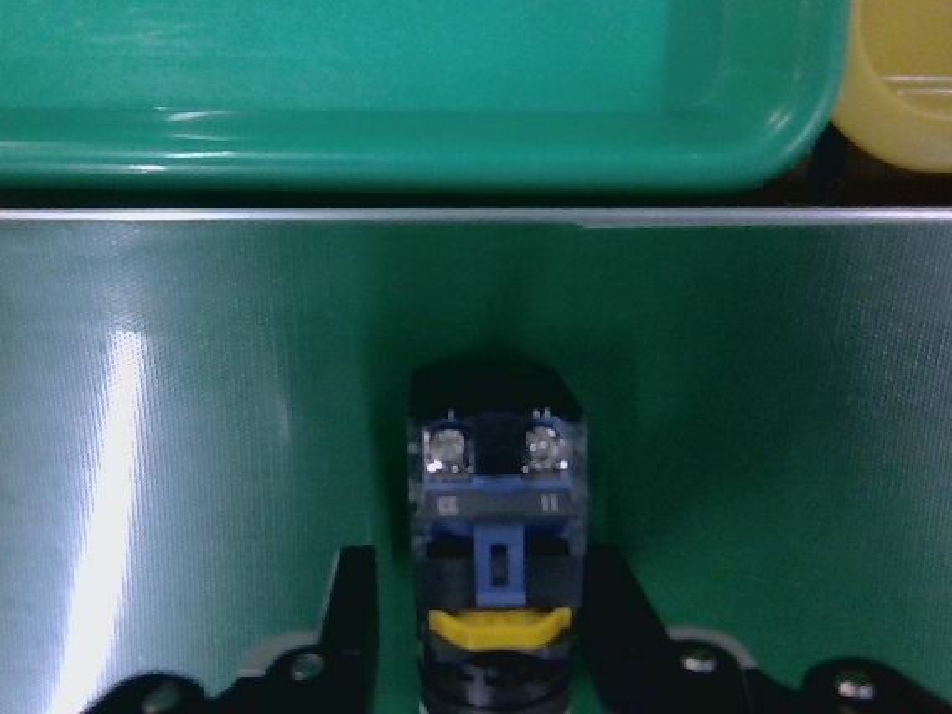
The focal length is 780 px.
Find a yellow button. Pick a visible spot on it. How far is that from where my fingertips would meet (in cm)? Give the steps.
Where the fingertips would meet: at (476, 592), depth: about 16.0 cm
Yellow button: at (518, 629), depth: about 12.5 cm
Ahead = object depth - fingertip depth = 12.5 - 16.0 = -3.5 cm
Right of the fingertips: about 0.4 cm
Down from the fingertips: about -0.7 cm
Straight-line distance = sqrt(ahead^2 + right^2 + down^2) = sqrt((-3.5)^2 + 0.4^2 + (-0.7)^2) = 3.6 cm
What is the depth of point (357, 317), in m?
0.16
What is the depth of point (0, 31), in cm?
20.9
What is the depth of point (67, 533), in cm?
16.7
